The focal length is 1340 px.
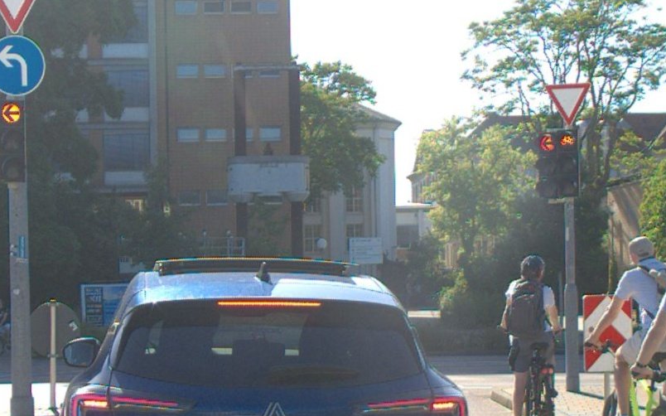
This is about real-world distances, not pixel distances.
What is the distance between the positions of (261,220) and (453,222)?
49.9 feet

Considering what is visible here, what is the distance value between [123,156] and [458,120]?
20.2 metres

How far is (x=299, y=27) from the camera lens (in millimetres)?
80456

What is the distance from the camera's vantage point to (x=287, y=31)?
80.4 metres

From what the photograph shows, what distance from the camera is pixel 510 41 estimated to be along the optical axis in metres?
72.7

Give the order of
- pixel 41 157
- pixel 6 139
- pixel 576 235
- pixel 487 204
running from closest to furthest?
pixel 576 235 → pixel 41 157 → pixel 6 139 → pixel 487 204

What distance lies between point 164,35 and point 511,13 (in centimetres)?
2191

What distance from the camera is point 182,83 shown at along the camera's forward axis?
79.5m

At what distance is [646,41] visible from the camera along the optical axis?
68115mm

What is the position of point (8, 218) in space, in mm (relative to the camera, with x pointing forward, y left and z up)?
(51740, 12692, -379)

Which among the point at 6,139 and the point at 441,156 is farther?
the point at 441,156

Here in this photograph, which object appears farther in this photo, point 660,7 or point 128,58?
point 128,58

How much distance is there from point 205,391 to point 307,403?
0.38 meters

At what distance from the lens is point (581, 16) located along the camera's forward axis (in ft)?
219

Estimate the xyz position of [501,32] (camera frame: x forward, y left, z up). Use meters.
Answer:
(72.14, -8.91, 8.85)

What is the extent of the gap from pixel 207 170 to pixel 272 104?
540 cm

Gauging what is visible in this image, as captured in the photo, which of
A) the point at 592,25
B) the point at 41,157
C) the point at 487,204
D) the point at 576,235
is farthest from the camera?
the point at 487,204

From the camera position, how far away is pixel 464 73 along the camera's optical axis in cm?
6955

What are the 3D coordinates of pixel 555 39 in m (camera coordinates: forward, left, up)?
(68.06, -11.07, 8.00)

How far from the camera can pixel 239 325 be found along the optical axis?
4.98 m

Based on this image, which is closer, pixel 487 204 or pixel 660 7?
pixel 660 7

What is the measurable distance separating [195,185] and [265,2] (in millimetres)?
11313

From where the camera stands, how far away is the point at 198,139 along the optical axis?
261ft
